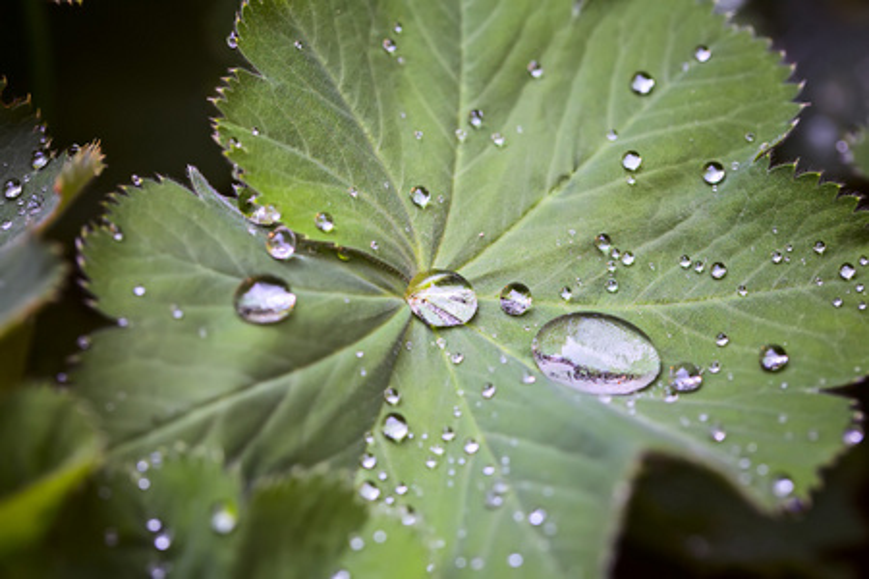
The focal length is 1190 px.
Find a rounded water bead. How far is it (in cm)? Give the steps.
Position in the image: (595, 354)
Opposite edges: (532, 342), (659, 365)
Size in the image = √((659 - 532)² + (365 - 342)²) = 129 px
Actual size ≈ 1.1 cm
Depth = focal length × actual size / size in the image = 1190 × 1.1 / 129 = 10.1 cm
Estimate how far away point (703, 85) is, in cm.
10.8
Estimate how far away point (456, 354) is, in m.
0.102
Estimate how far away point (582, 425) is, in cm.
9.3
